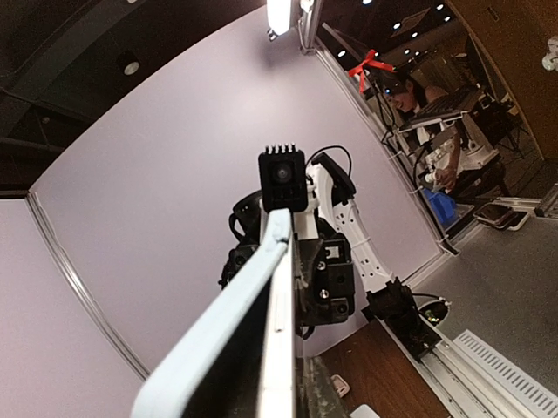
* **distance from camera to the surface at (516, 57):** 1.82 m
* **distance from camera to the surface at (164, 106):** 0.75 m
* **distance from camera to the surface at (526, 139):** 2.74 m
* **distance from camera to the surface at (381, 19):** 3.30 m
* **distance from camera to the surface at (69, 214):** 0.77 m
